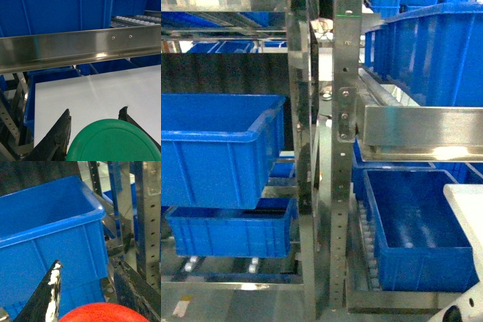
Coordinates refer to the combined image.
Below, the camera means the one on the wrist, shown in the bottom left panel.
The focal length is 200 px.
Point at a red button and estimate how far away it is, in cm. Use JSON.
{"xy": [106, 320], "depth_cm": 6.7}
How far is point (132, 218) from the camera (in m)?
0.521
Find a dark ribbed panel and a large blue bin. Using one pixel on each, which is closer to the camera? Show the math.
Dark ribbed panel: pixel (7, 177), depth: about 66.4 cm
Large blue bin: pixel (14, 241), depth: about 36.1 cm
Compare the depths: 36.1 < 66.4
Closer to the camera: large blue bin
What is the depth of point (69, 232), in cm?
38.0
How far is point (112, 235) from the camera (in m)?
0.616
